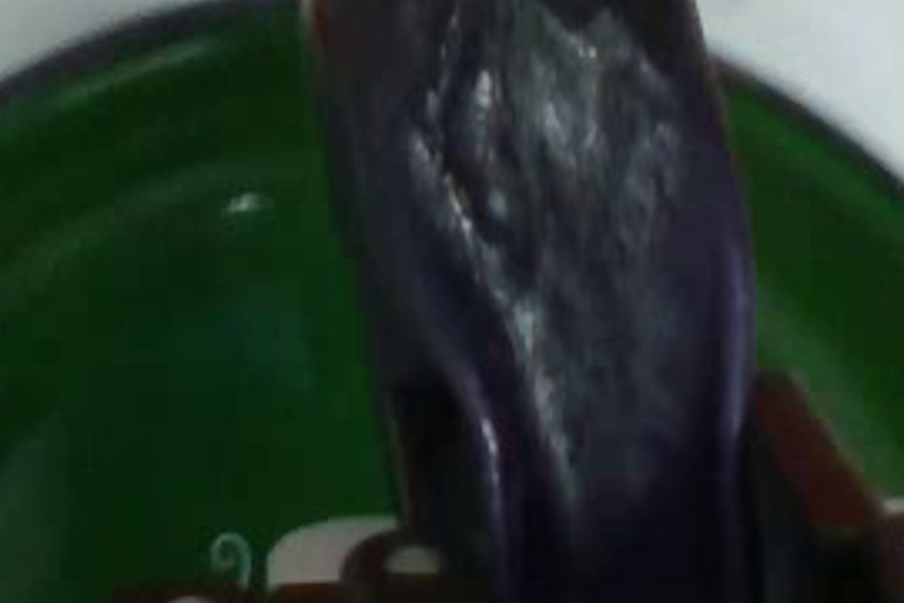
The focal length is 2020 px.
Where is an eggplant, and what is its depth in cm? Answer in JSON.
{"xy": [560, 293], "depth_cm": 18.1}
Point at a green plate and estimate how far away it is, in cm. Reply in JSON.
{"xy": [38, 430], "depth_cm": 30.9}
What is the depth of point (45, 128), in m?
0.292
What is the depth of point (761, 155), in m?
0.290
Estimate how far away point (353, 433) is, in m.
0.310
